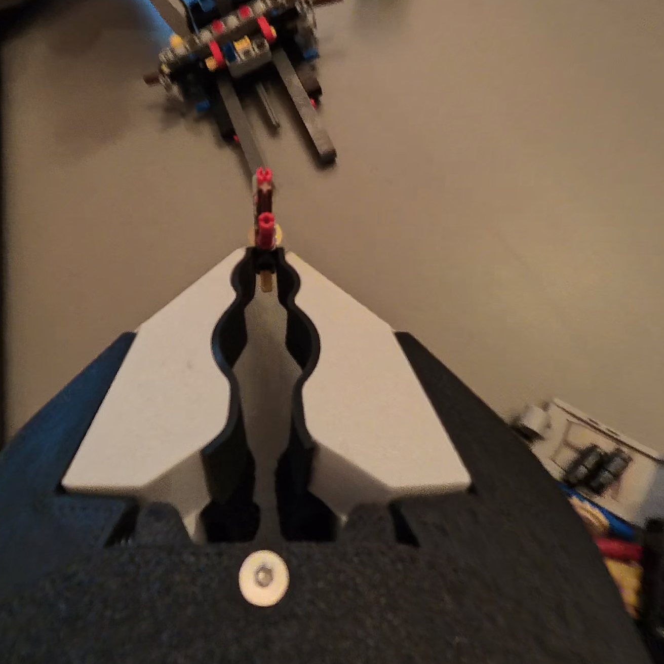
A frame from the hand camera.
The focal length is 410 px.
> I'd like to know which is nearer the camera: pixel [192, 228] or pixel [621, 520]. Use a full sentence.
Comparing pixel [192, 228] and pixel [621, 520], the smaller distance from the camera belongs to pixel [621, 520].
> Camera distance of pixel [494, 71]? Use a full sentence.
In camera coordinates, pixel [494, 71] has a depth of 8.0 in.
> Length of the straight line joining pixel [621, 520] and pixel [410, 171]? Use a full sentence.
Between pixel [621, 520] and pixel [410, 171], the distance is 5.9 in.
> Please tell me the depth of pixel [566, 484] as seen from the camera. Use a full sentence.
Pixel [566, 484] lies at roughly 5.9 in from the camera.
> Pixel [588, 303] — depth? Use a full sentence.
The camera sees pixel [588, 303] at a depth of 6.7 in.
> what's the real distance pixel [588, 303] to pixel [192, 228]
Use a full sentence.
The Euclidean distance from pixel [588, 303] to pixel [192, 228] measures 6.9 in.
